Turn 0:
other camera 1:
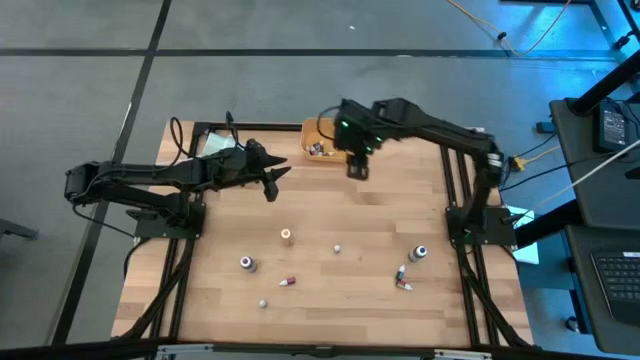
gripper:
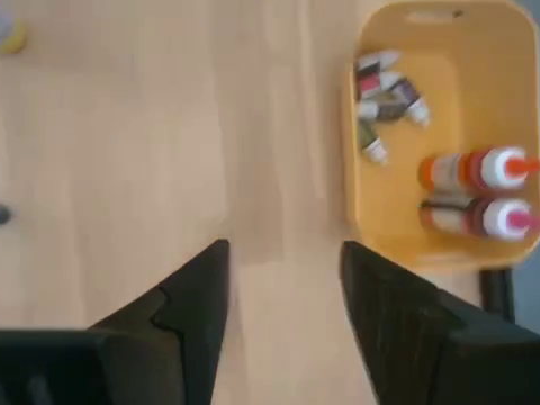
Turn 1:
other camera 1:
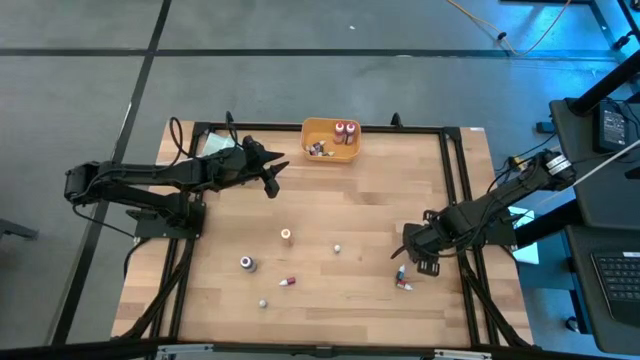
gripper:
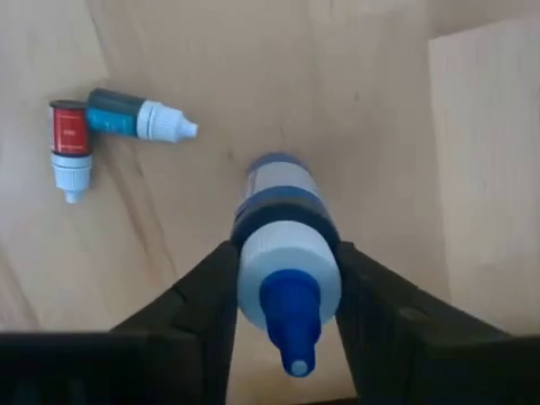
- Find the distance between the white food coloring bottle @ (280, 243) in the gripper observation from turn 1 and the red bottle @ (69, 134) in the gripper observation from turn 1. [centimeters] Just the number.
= 12.1
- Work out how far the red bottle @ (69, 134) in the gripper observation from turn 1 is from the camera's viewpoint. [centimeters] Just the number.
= 15.8
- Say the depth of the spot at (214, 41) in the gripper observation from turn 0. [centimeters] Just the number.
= 33.2
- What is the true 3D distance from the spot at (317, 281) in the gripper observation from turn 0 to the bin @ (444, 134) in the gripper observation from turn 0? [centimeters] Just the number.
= 18.8
